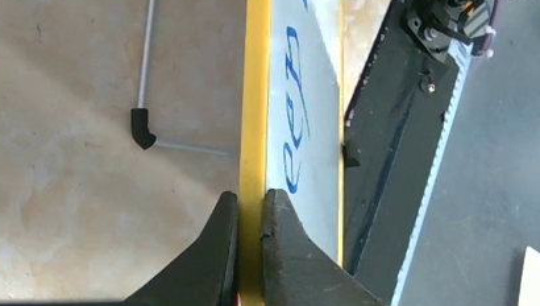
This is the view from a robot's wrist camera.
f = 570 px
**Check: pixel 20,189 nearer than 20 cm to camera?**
No

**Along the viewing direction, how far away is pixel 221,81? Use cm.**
39.2 cm

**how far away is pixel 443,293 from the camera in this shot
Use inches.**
21.3 in

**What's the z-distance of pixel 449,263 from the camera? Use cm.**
55.5 cm

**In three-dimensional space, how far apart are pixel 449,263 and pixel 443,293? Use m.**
0.031 m

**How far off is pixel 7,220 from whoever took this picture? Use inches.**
11.4 in

